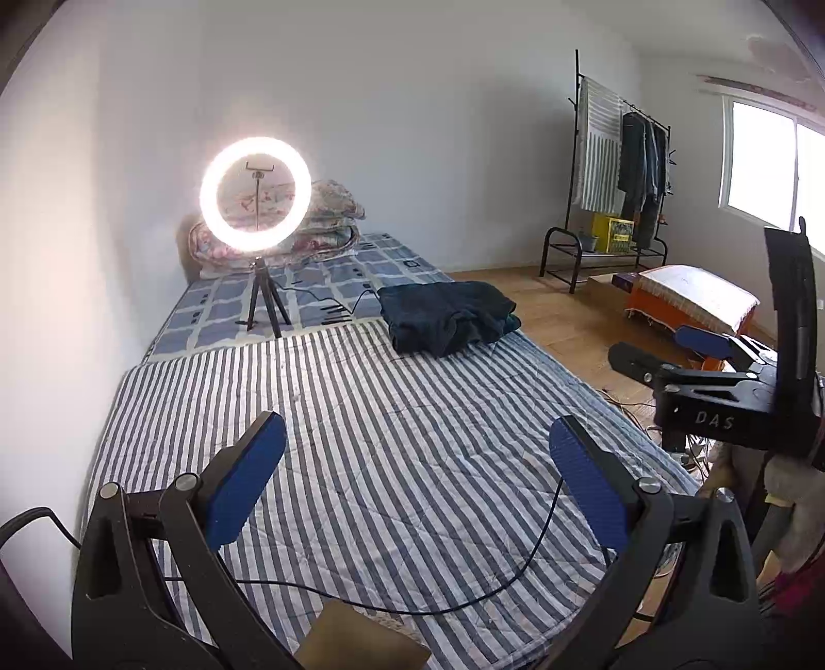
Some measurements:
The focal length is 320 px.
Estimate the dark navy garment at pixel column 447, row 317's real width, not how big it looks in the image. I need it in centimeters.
30.4cm
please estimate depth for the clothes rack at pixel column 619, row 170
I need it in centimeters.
191.4cm
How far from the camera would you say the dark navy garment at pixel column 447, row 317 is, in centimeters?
71.8cm
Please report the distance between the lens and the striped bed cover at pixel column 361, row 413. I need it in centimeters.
54.4cm
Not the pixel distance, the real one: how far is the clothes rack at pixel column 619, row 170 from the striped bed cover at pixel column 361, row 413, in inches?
103.5in
